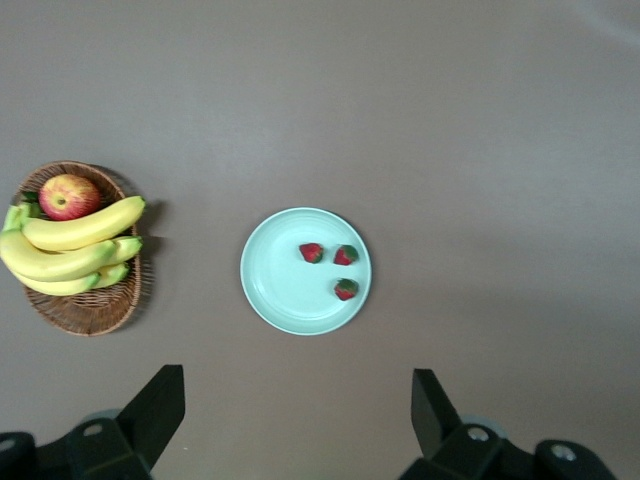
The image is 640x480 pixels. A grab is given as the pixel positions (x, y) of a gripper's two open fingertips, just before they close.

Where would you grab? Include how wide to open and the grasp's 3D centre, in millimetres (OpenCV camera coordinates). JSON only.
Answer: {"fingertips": [[310, 266], [311, 235]], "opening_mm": 48, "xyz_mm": [-19, 10, 603]}

